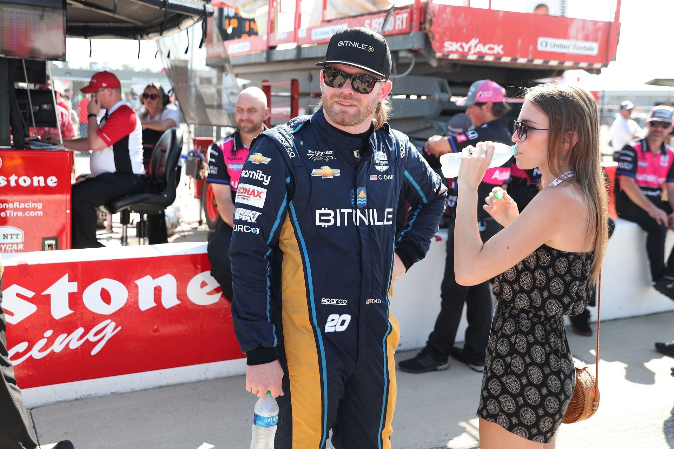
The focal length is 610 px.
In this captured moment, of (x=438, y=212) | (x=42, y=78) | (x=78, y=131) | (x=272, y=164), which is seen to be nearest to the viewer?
(x=272, y=164)

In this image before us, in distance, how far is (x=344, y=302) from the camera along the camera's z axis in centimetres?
213

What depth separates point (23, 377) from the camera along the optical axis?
11.7 feet

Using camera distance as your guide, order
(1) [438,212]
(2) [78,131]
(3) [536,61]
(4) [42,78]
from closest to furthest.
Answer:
(1) [438,212]
(4) [42,78]
(3) [536,61]
(2) [78,131]

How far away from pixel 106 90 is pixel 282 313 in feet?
13.4

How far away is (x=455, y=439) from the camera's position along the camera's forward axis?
3.53 m

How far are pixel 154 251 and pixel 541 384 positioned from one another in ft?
8.66

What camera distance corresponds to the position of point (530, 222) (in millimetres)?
2068

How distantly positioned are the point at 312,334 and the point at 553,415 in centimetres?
90

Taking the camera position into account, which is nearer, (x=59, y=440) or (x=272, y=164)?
(x=272, y=164)

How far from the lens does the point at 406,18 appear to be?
7.73 metres

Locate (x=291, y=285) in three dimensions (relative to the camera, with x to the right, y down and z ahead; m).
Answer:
(-0.16, 0.21, 2.12)

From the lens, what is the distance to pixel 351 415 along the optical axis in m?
2.23

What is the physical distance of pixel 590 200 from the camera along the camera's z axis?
6.90ft

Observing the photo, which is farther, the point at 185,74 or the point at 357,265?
the point at 185,74

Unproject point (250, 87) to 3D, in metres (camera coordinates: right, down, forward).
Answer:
(-0.61, -0.97, 4.29)

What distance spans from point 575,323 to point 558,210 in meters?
3.75

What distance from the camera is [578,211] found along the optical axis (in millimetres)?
2082

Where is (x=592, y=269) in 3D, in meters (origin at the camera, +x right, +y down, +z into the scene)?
(0.93, 0.16, 2.21)

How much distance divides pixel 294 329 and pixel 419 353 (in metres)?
2.60

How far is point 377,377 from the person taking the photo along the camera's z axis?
7.23ft

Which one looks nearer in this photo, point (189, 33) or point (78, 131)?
point (189, 33)

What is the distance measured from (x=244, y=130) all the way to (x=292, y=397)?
2.53 meters
